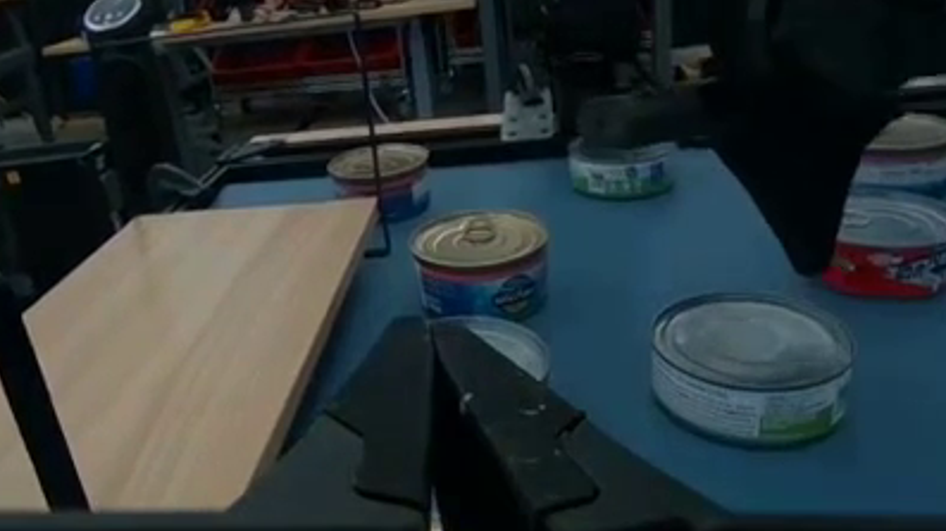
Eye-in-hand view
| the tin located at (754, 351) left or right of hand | right |
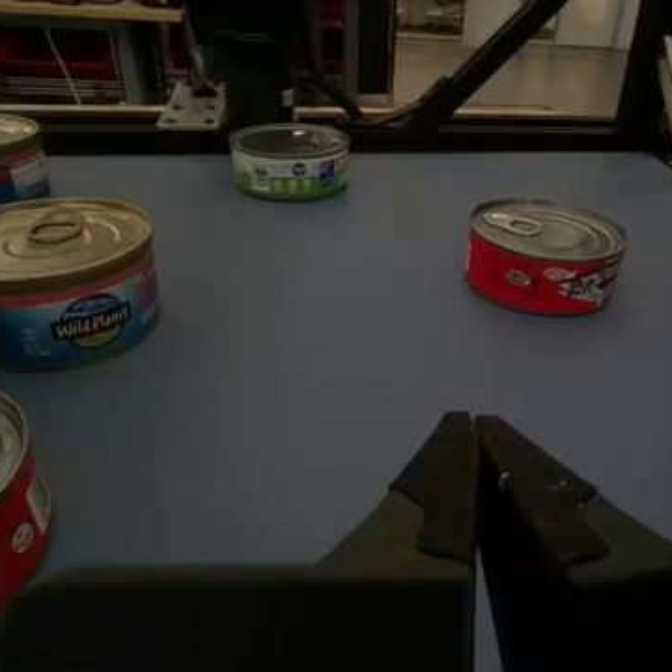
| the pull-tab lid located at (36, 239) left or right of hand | left |
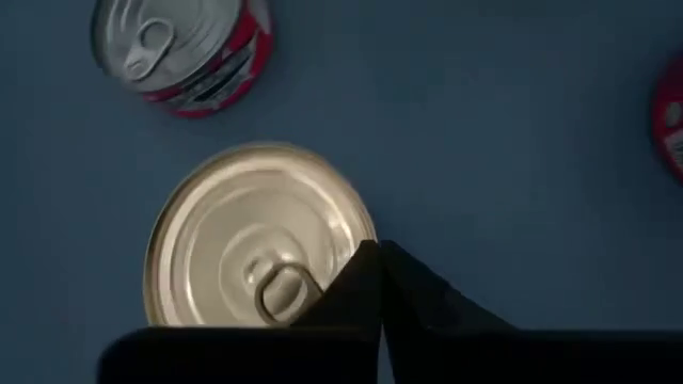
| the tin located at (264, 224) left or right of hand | left |
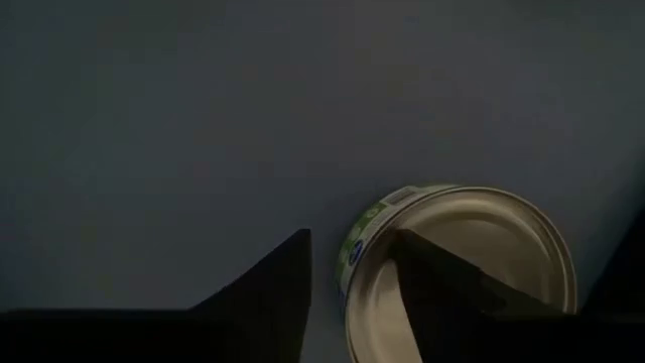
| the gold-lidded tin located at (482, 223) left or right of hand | right |
